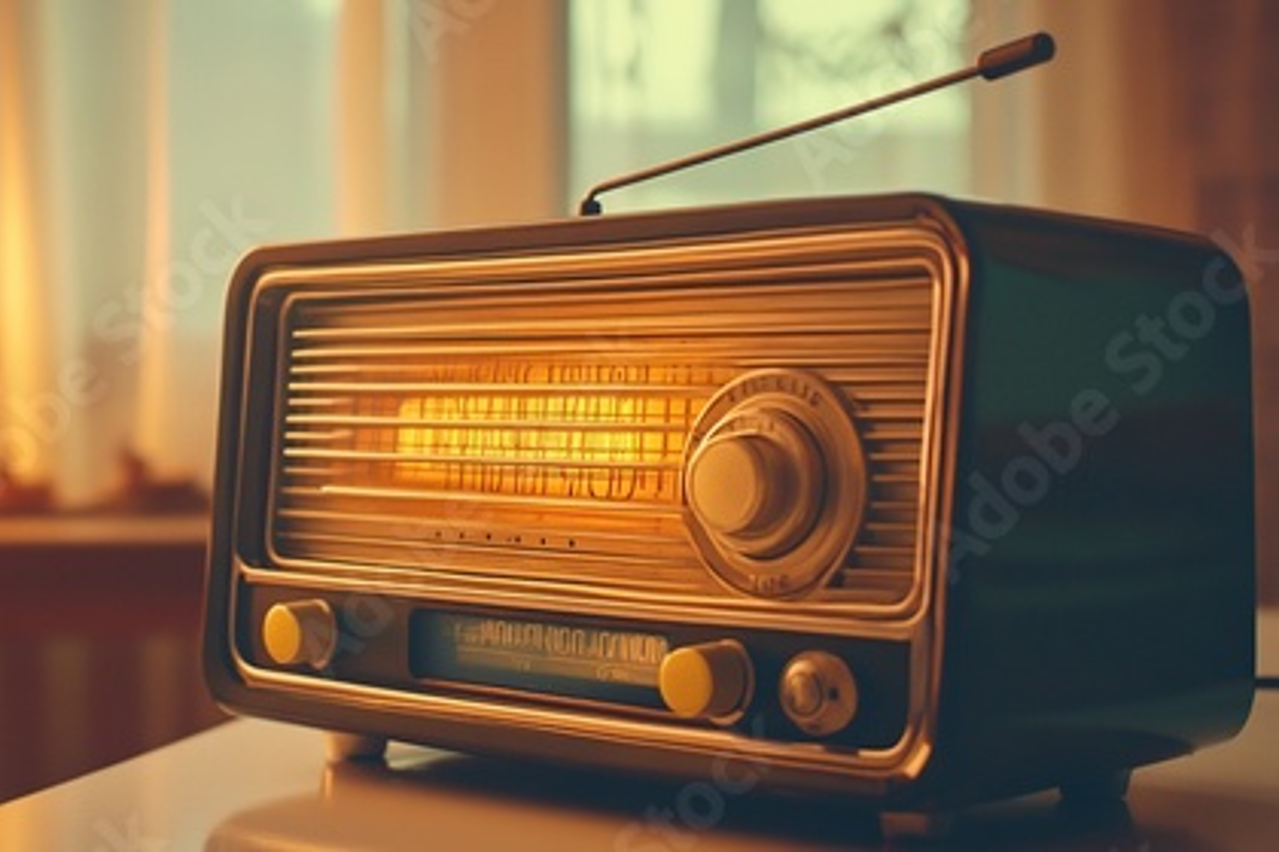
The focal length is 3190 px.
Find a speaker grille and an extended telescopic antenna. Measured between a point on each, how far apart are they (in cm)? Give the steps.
Speaker grille: pixel (583, 412), depth ≈ 107.3 cm
Extended telescopic antenna: pixel (985, 71), depth ≈ 104.3 cm
Offset in the image plane ≈ 17.2 cm
Depth offset = 107.3 - 104.3 = 3.0 cm
Straight-line distance = √(offset in the image plane² + depth offset²) = √(17.2² + 3.0²) = 17.5 cm
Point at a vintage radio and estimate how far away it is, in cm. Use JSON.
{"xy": [744, 497], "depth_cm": 99.8}
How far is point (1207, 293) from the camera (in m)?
1.047
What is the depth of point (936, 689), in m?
0.954
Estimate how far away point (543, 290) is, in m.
1.082
